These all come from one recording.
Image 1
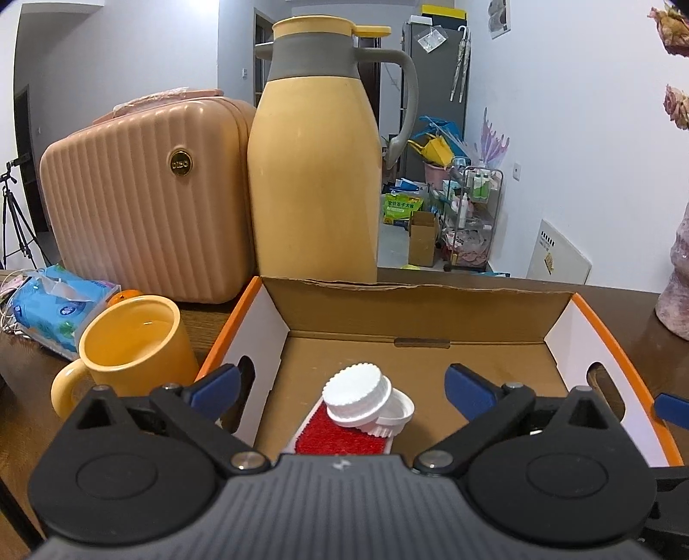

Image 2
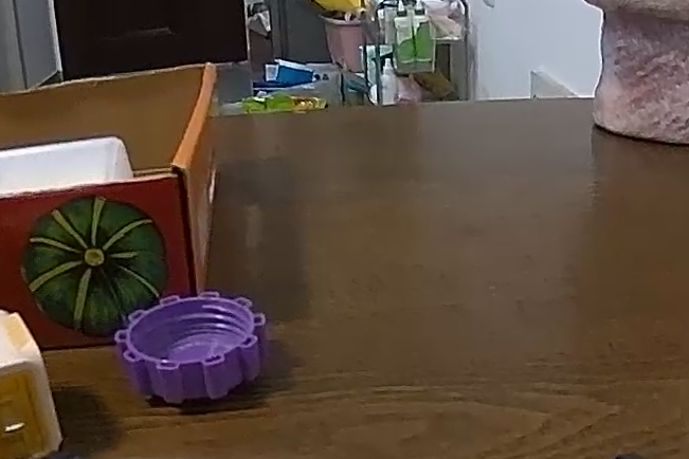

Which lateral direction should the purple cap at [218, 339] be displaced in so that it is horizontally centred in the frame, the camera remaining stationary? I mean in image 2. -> right
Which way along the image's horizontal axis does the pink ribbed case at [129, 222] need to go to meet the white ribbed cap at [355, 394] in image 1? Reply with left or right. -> right
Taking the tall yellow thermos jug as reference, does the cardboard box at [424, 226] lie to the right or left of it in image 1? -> right
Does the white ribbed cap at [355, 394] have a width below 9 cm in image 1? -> yes
